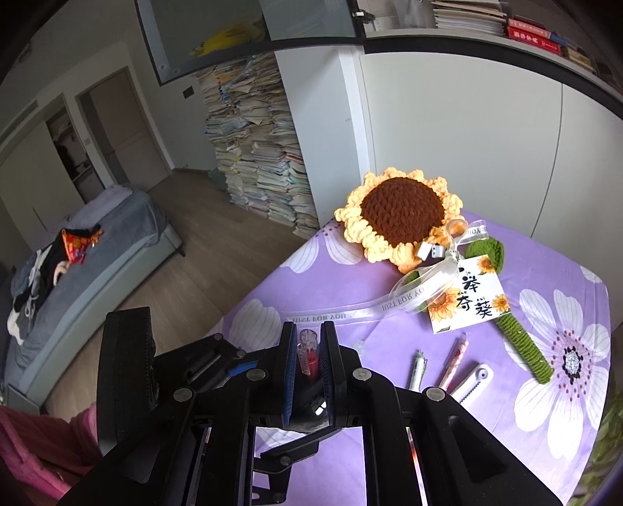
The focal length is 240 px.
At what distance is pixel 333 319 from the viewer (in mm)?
307

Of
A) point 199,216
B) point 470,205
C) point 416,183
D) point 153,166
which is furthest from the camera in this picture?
point 153,166

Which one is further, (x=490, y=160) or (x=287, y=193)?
(x=287, y=193)

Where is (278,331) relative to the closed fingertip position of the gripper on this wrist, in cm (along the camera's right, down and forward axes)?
(-4.2, 4.9, 18.1)

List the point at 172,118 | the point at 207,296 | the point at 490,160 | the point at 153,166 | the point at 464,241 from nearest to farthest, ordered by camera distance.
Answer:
1. the point at 464,241
2. the point at 490,160
3. the point at 207,296
4. the point at 172,118
5. the point at 153,166

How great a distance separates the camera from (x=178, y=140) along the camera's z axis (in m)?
2.432

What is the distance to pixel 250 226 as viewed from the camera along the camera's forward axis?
146.0 centimetres

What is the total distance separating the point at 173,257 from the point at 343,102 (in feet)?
4.613

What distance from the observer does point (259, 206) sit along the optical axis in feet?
4.826

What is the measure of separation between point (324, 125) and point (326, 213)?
36.9cm

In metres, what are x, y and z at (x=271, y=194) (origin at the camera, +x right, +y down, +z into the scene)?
(-0.209, -0.400, 1.291)

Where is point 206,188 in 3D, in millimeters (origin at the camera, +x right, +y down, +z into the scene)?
(-1008, -766, 2126)

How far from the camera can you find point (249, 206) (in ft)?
5.160

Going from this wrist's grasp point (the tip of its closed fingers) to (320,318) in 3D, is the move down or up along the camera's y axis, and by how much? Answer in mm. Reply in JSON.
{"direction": "down", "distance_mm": 32}

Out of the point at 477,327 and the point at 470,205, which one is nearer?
the point at 477,327

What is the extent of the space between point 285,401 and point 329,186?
819 millimetres

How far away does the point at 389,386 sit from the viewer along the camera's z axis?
0.070 metres

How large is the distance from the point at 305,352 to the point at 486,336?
0.252m

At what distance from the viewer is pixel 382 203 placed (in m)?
0.336

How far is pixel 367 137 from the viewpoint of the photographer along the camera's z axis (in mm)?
638

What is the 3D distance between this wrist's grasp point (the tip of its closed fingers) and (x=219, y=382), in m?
0.099

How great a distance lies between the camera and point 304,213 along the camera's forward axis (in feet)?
3.834

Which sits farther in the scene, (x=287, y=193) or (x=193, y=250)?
(x=193, y=250)

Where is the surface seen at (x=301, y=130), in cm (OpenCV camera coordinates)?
(-2.5, -45.3, 71.0)

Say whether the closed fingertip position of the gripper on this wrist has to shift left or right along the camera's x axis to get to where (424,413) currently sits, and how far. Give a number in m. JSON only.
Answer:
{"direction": "right", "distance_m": 0.035}

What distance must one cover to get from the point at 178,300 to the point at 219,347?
1.146 meters

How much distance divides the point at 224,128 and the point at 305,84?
2.552ft
